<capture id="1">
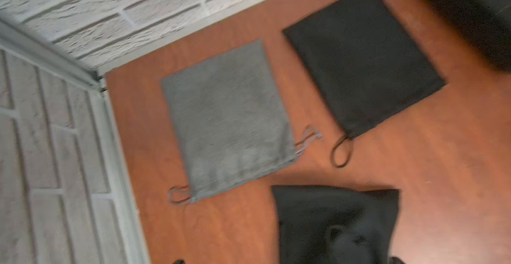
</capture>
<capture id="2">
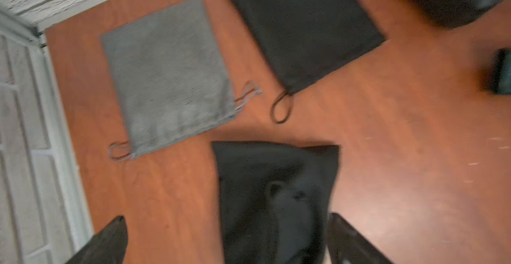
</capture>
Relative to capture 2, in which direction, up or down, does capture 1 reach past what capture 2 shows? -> up
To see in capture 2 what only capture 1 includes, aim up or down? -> up
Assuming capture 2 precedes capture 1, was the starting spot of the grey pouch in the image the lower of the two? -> no
